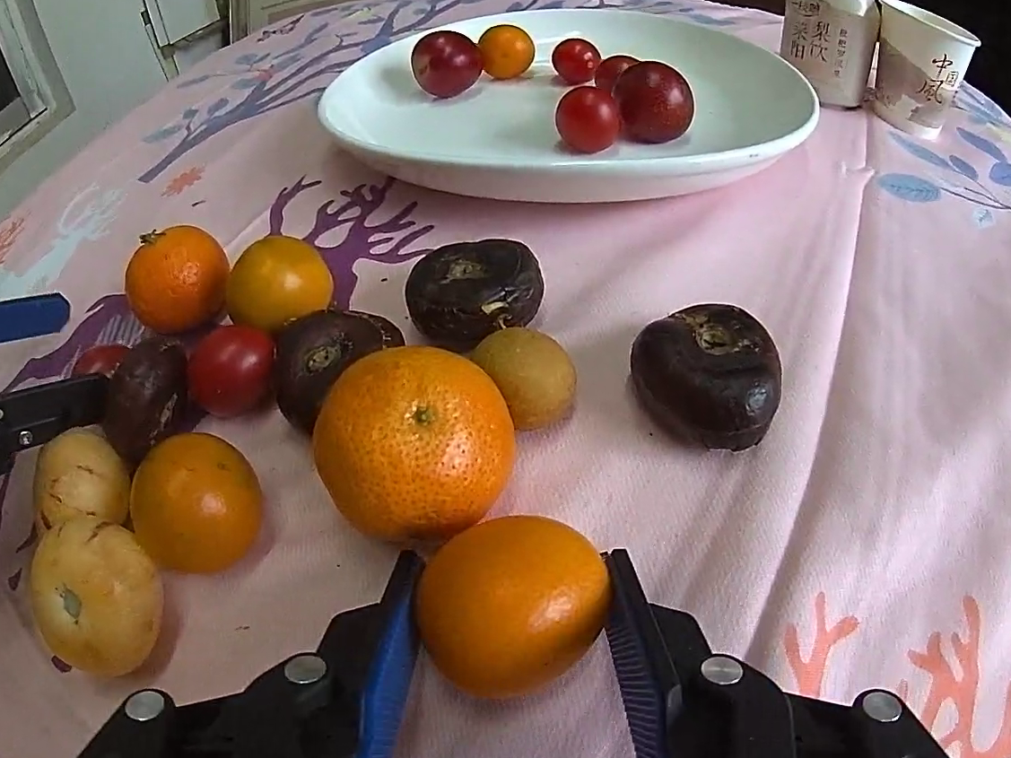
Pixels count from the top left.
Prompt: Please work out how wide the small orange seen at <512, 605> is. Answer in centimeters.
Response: 3.9 centimeters

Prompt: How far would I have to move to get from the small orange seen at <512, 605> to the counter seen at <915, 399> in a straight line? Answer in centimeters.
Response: 14.2 centimeters

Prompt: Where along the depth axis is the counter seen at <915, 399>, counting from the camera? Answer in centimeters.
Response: 14.2 centimeters

